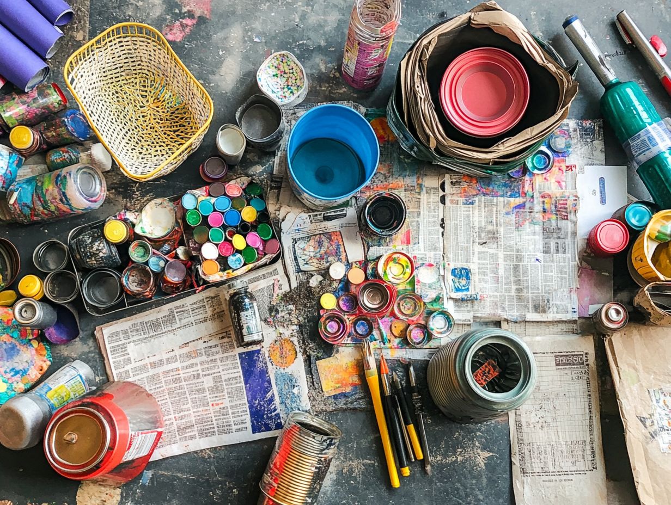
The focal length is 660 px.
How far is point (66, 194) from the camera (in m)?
0.835
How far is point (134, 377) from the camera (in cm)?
87.1
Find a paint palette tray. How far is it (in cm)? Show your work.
Position in the image: (190, 245)
Endpoints: (80, 279), (271, 221)
Size in the image = √((271 − 80)² + (279 − 221)²) = 200 px
Physical size ≈ 26.3 cm
Distance = focal length × physical size / size in the image = 660 × 26.3 / 200 = 86.8 cm
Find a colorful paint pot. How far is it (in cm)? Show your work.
Position in the image: (330, 155)
Endpoints: (313, 207), (347, 106)
Size in the image = √((347 − 313)² + (207 − 106)²) = 107 px
Physical size ≈ 14.5 cm
Distance = focal length × physical size / size in the image = 660 × 14.5 / 107 = 89.4 cm
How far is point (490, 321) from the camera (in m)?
0.887
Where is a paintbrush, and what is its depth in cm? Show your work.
Position in the image: (379, 410)
Endpoints: (364, 340), (395, 486)
Size in the image = √((395 − 364)² + (486 − 340)²) = 149 px
Physical size ≈ 19.4 cm
Distance = focal length × physical size / size in the image = 660 × 19.4 / 149 = 85.9 cm
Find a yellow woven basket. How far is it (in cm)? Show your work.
Position in the image: (139, 99)
Endpoints: (98, 36), (181, 162)
Size in the image = √((181 − 98)² + (162 − 36)²) = 151 px
Physical size ≈ 19.9 cm
Distance = focal length × physical size / size in the image = 660 × 19.9 / 151 = 87.0 cm
